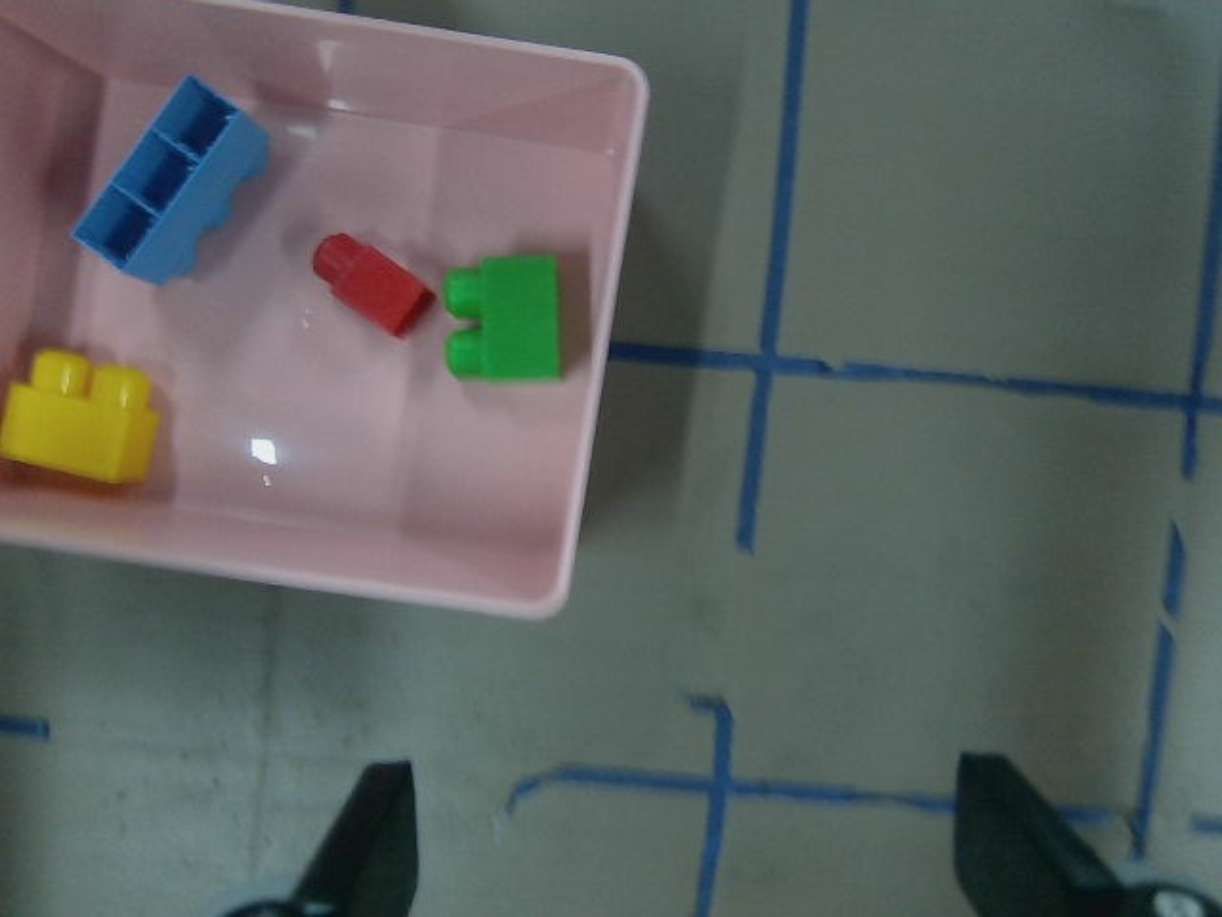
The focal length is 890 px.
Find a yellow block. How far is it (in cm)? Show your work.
Location: (69, 421)
Edges: (67, 473), (93, 369)
Span in pixels = sqrt((93 - 67)**2 + (473 - 369)**2) = 107 px
True span ~ 5.4 cm
Distance from the camera = focal length * true span / span in pixels = 890 * 5.4 / 107 = 44.9 cm
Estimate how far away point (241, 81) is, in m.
0.455
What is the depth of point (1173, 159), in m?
0.465
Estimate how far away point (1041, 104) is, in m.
0.463
